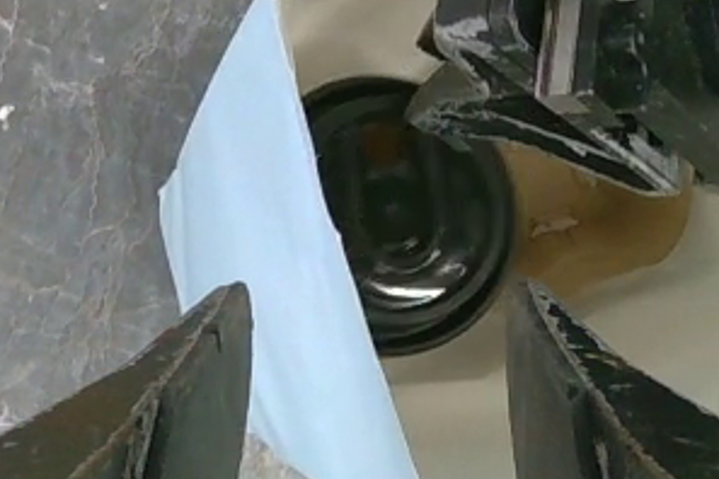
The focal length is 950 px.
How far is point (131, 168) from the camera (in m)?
0.419
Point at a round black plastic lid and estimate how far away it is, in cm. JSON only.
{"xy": [424, 216], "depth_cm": 29.2}
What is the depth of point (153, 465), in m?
0.086
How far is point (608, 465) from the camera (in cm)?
8.2
